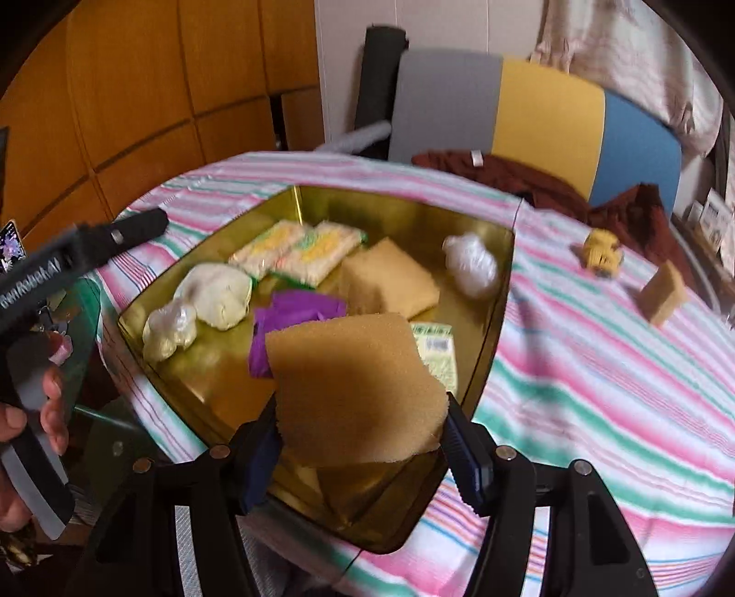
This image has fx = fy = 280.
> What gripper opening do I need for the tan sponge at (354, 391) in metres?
0.060 metres
